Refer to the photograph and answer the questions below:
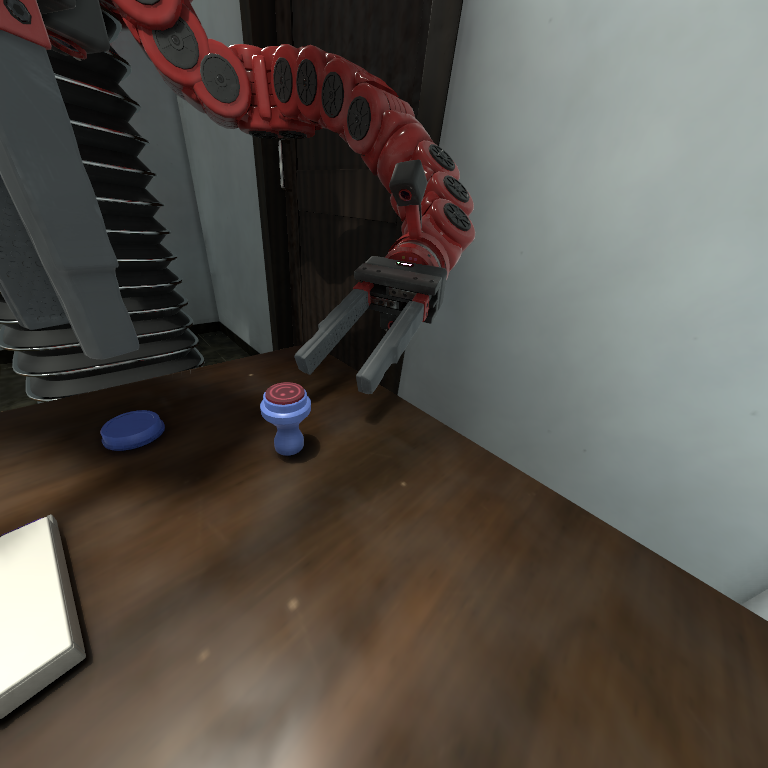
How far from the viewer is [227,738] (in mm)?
79

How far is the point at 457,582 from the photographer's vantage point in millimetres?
121

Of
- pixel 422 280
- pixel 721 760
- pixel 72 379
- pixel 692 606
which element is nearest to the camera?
pixel 721 760

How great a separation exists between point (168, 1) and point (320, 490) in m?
0.66

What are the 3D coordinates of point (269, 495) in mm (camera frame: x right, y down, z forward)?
(-61, 59, 146)

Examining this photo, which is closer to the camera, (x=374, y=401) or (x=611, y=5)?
(x=374, y=401)

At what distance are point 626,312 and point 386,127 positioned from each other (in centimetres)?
49.3

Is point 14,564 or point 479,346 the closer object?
point 14,564

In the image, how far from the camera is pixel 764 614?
0.45 m

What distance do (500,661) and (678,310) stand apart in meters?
0.60

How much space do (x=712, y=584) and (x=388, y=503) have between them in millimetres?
781

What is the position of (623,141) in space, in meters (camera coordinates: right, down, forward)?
(0.377, -0.382, 0.435)

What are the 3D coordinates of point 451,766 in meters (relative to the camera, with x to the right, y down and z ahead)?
(0.019, 0.109, 0.079)

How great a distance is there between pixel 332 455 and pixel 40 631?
12.0 centimetres

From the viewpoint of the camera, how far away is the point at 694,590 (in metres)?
0.13

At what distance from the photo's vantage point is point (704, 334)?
435 millimetres

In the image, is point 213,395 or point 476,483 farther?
point 213,395

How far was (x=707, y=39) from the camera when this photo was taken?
35.9 cm

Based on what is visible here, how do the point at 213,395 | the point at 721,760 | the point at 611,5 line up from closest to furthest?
the point at 721,760 → the point at 213,395 → the point at 611,5

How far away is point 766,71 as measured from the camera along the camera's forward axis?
0.34 metres

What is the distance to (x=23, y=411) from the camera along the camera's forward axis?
178 millimetres

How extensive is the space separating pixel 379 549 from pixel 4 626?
12.2cm

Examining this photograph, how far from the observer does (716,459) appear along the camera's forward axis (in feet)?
1.53
